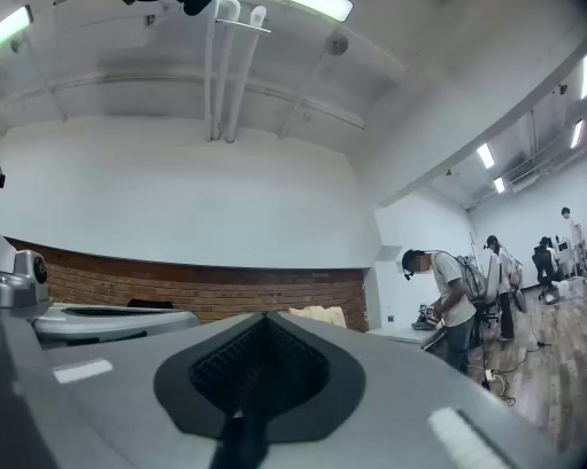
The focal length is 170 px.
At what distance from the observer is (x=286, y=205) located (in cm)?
172.0

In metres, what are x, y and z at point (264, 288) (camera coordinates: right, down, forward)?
(-0.252, 0.489, 1.510)

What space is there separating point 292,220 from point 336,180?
0.912 m

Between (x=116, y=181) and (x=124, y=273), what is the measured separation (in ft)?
2.781

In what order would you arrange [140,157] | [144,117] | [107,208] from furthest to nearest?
[144,117] > [140,157] > [107,208]

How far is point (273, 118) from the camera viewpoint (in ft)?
5.918

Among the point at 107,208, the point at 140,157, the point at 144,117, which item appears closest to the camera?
the point at 107,208

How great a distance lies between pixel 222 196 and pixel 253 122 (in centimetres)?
107.3

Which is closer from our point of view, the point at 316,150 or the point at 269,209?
the point at 269,209

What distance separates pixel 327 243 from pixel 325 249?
71 mm

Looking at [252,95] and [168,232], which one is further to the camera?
[252,95]

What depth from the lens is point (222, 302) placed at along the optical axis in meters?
1.322

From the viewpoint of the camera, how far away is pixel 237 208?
1493 millimetres

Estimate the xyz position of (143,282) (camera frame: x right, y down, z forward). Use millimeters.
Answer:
(-1213, 412, 1078)

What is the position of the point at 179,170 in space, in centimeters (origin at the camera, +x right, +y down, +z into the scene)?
(-105.4, -60.9, 135.1)

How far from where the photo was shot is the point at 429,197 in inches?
126.73

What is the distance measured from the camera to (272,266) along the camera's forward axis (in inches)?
58.24

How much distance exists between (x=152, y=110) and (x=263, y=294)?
236.6 cm

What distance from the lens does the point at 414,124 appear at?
1490mm

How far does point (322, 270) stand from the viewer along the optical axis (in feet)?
5.948

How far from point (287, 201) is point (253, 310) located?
1093 millimetres

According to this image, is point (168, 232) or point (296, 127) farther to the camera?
point (296, 127)

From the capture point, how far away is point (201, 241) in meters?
1.276
